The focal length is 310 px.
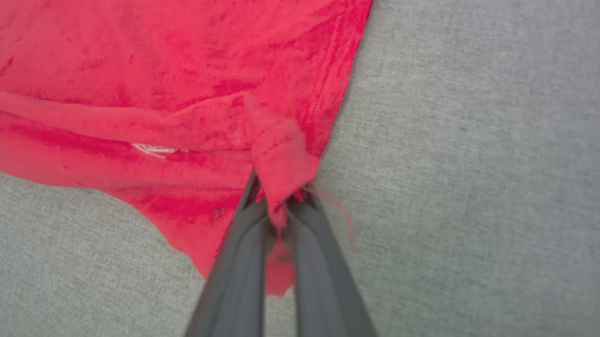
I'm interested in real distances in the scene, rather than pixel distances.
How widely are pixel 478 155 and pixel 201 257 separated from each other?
14.3cm

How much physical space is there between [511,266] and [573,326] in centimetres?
3.3

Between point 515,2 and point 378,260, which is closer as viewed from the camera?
point 378,260

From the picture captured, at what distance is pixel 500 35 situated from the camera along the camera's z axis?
17.2 cm

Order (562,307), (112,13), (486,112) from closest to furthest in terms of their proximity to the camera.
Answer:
(562,307) < (486,112) < (112,13)

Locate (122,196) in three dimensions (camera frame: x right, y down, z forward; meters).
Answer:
(-0.097, 0.016, 0.163)

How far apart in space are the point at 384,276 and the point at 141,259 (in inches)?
4.74

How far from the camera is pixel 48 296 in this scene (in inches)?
6.34

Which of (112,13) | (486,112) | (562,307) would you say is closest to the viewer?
(562,307)

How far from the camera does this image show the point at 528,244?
5.65 inches

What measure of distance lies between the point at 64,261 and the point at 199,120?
11.2 cm

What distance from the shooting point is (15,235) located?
0.556 feet

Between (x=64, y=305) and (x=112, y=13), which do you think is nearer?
(x=64, y=305)

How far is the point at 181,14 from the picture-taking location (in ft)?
0.609

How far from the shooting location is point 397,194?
153mm

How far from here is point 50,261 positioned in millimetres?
164

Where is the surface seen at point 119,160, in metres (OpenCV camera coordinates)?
(-0.100, -0.004, 0.163)

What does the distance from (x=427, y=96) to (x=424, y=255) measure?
7.9cm

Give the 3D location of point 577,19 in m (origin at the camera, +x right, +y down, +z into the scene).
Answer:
(0.156, -0.083, 0.172)

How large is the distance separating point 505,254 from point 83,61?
25.9cm

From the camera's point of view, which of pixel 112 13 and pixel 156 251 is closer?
pixel 156 251

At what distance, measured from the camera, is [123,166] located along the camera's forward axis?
0.161 metres

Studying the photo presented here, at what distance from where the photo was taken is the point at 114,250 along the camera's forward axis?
16.0cm
